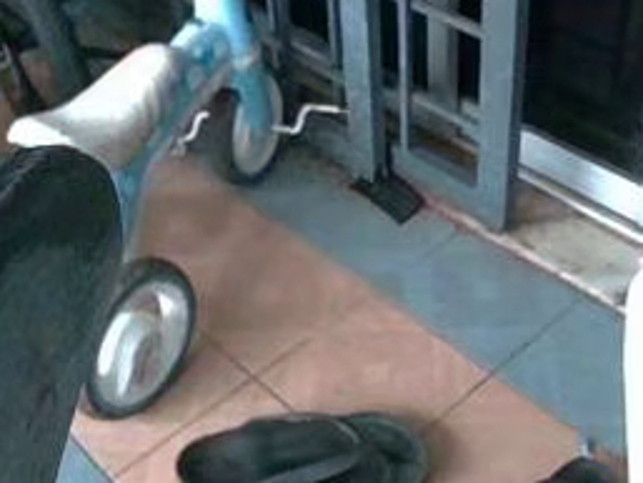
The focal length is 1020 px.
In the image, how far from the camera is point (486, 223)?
125.2cm

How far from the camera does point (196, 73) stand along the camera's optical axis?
119.1 cm

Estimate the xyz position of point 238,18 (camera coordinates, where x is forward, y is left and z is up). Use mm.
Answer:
(1213, 101, 273)

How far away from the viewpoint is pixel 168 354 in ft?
3.610

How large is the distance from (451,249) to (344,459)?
0.341 meters

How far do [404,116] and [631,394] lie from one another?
91.9 cm

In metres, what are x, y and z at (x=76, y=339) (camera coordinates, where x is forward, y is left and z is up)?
(0.092, 0.022, -0.008)

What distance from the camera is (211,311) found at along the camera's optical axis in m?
1.200

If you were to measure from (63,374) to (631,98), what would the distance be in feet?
3.833

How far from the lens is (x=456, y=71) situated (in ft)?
4.021

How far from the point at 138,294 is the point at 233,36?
349mm

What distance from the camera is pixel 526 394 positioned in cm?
107.0

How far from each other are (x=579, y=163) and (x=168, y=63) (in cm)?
51.4

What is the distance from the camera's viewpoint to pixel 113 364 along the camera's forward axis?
3.434ft

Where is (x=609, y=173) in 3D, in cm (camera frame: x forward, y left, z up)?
(121.1, -35.0, 8.4)

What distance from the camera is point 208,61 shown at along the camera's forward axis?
120.0cm

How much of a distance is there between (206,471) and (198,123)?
18.57 inches

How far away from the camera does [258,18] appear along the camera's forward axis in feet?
4.487
